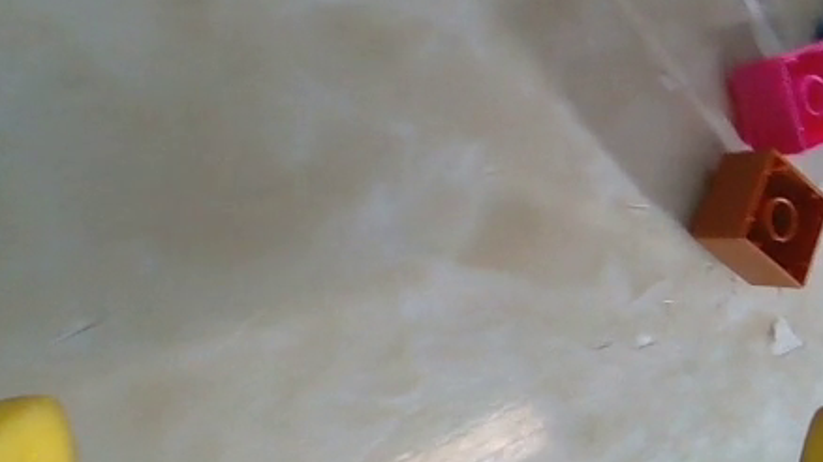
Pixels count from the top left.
the orange-brown lego @ (758, 216) width, estimated ... 1.4 inches
the magenta-pink lego @ (795, 98) depth estimate ... 9.2 inches
